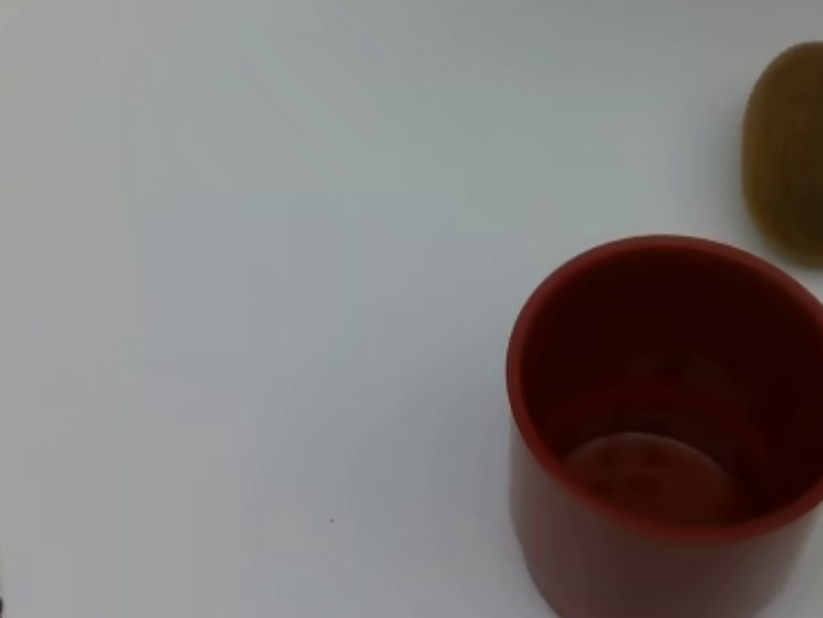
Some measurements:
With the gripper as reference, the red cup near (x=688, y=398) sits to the right.
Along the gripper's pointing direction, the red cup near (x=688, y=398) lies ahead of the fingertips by 231mm.
